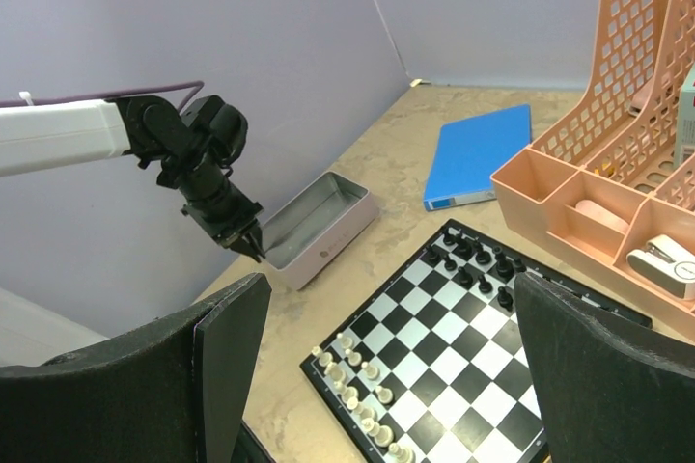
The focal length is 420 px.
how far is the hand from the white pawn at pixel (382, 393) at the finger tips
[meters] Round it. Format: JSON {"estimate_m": 0.32}
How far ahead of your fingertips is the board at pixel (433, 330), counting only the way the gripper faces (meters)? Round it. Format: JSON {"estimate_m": 0.14}
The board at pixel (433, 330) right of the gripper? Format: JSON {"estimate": true}
